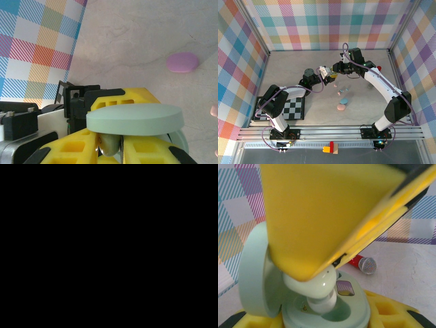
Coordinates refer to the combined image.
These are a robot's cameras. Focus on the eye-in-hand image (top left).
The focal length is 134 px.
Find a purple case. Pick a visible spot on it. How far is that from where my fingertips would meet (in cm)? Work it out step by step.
Where the fingertips would meet: at (109, 133), depth ~ 9.3 cm
Purple case: at (182, 61), depth ~ 27.5 cm
Ahead = object depth - fingertip depth = 27.5 - 9.3 = 18.2 cm
Right of the fingertips ~ 15.3 cm
Down from the fingertips ~ -7.7 cm
Distance = sqrt(ahead**2 + right**2 + down**2) = sqrt(18.2**2 + 15.3**2 + (-7.7)**2) = 25.0 cm
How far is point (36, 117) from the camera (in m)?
0.108
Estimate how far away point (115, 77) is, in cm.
43.9
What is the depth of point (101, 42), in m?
0.521
